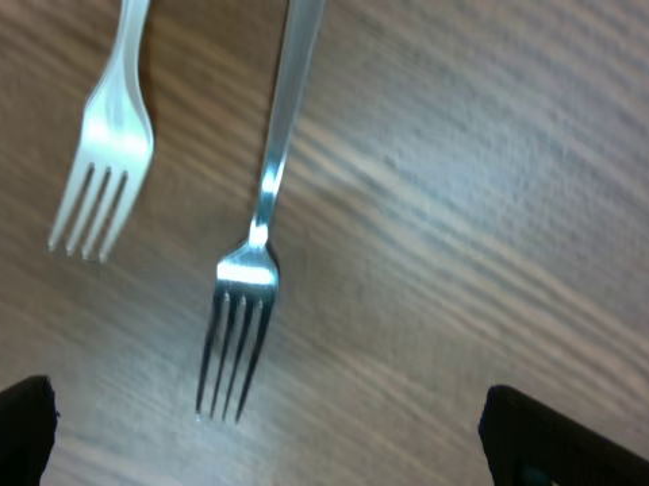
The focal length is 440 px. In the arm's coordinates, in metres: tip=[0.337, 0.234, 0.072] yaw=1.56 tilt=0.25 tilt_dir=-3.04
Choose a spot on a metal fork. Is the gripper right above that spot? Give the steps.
Metal fork: pixel (116, 141)
Going straight down, the gripper lands at: (273, 289)
Offset right in the picture ~ -0.058 m
Offset up in the picture ~ 0.055 m
Picture right, in the arm's axes = (cos(yaw), sin(yaw)) = (cos(1.56), sin(1.56)) = (0.011, 1.000)
Picture up, in the arm's axes = (-sin(yaw), cos(yaw)) = (-1.000, 0.011)
Move = offset right * picture right + offset up * picture up = -0.058 * (0.011, 1.000) + 0.055 * (-1.000, 0.011) = (-0.056, -0.057) m
Goal = tip + move = (0.337, 0.234) + (-0.056, -0.057) = (0.281, 0.177) m
Distance to move = sqrt((-0.056)**2 + (-0.057)**2) = 0.080 m
Lined up (within 0.02 m)? 0.080 >= 0.02, so no
